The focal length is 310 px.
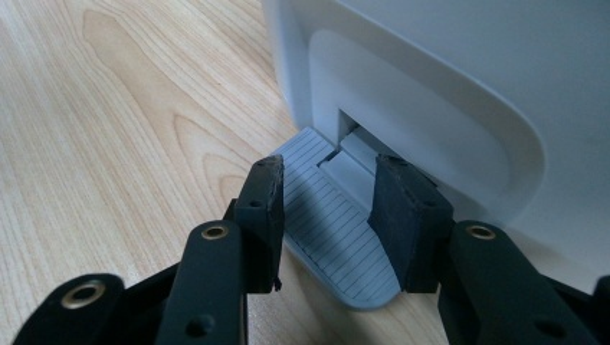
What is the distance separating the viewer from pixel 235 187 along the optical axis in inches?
5.40

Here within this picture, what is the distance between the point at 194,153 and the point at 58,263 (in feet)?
0.229

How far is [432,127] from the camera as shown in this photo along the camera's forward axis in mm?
70

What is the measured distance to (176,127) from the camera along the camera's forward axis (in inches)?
6.19

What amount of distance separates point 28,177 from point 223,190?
9.6 cm

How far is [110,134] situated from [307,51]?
122mm

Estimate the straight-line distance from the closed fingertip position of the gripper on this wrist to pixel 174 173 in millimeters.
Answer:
75

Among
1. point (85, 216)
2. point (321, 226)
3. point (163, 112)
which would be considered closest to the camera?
point (321, 226)

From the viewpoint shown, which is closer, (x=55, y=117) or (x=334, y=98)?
(x=334, y=98)

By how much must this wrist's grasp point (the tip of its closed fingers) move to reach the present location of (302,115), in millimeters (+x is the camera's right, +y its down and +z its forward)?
(-9, -29, 11)

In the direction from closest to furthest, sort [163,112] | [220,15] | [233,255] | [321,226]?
1. [233,255]
2. [321,226]
3. [163,112]
4. [220,15]

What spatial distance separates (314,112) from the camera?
0.114 meters

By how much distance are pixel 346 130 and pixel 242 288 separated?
71 mm

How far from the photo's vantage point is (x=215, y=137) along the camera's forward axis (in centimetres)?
15.2

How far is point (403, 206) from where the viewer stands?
0.077 meters

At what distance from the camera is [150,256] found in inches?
4.88

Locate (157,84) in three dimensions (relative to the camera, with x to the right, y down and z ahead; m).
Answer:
(-0.082, -0.049, 0.174)

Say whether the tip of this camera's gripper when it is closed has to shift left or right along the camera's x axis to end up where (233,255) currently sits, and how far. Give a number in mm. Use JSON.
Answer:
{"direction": "left", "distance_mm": 23}

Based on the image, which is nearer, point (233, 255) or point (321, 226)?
point (233, 255)

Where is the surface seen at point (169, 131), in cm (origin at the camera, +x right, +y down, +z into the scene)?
(-6.8, -2.0, 15.6)

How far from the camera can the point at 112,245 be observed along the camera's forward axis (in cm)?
12.7

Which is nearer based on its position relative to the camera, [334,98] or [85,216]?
[334,98]

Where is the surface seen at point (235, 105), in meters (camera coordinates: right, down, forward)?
(-0.036, -0.034, 0.162)

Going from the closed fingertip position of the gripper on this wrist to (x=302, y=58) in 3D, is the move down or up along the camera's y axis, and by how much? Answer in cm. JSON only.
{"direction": "up", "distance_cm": 4.0}

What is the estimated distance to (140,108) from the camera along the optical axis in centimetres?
16.5

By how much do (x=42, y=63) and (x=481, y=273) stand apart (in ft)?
0.814
